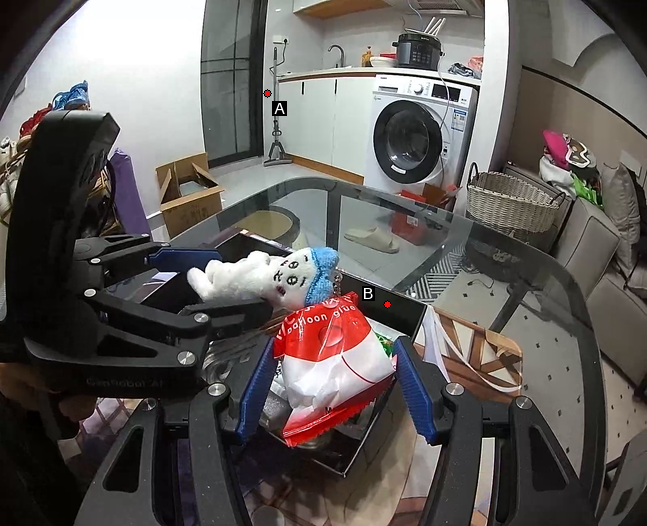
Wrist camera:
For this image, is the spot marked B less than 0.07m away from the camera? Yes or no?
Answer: No
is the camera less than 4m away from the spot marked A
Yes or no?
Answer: Yes
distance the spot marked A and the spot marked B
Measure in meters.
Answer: About 2.456m, straight-line.
